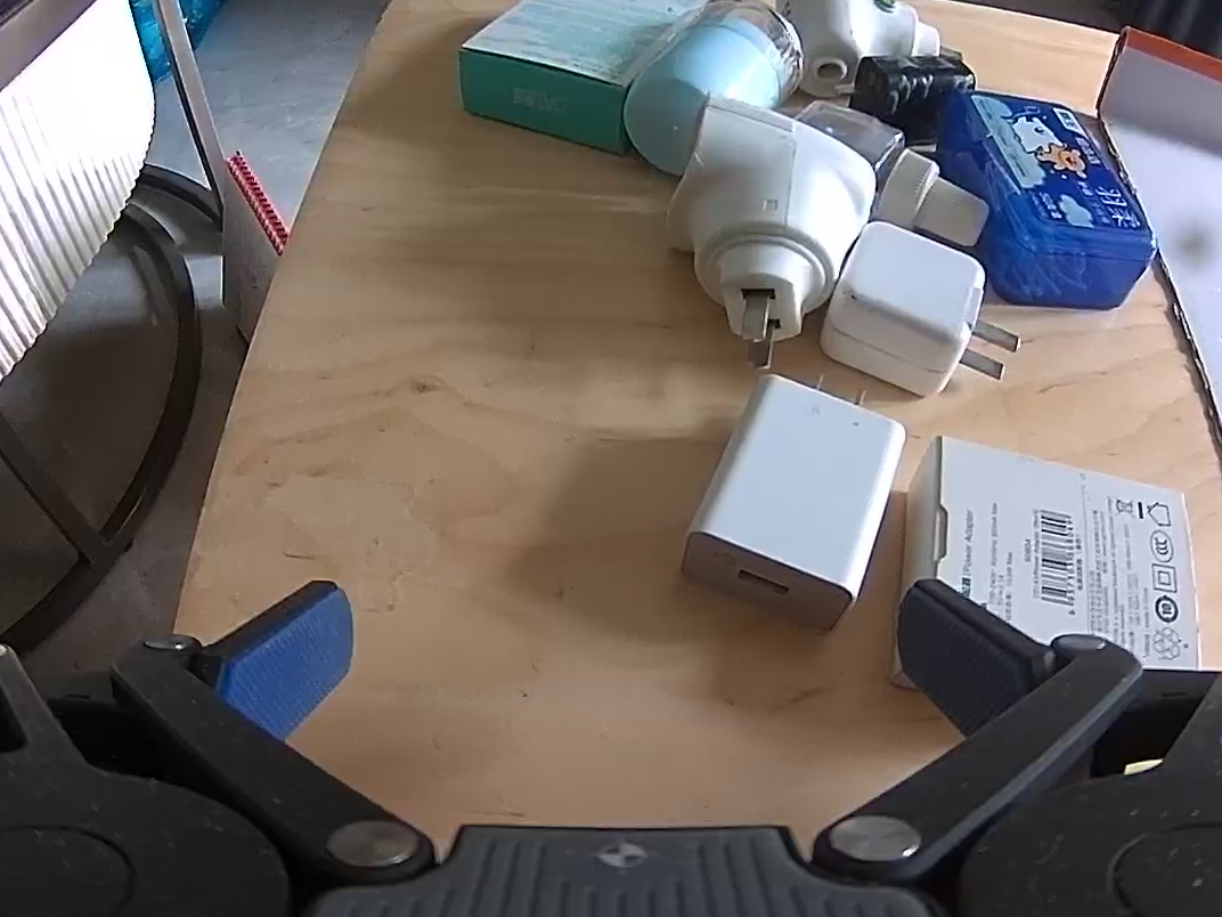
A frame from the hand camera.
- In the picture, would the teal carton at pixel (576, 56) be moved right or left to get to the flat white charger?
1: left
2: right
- 2: right
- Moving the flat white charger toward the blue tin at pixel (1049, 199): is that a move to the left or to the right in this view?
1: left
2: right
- 2: right
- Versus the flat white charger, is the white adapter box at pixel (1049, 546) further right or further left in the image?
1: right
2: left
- 1: right
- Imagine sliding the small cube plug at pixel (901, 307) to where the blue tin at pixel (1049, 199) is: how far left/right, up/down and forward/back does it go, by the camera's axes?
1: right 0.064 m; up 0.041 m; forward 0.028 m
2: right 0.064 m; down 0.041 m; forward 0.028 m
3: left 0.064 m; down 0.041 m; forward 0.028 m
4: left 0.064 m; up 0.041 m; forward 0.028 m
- 1: right 0.064 m; up 0.041 m; forward 0.028 m
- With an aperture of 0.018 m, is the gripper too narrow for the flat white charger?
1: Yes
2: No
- 1: Yes
